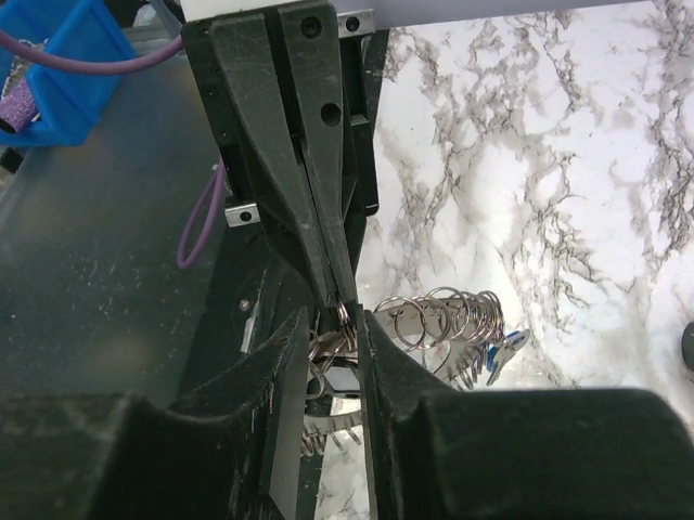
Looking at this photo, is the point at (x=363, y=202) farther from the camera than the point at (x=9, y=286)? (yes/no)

No.

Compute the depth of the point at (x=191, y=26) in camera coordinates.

Around 163 mm.

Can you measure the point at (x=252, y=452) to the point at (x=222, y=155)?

Around 162 mm.

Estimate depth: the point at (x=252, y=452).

Around 67 mm.

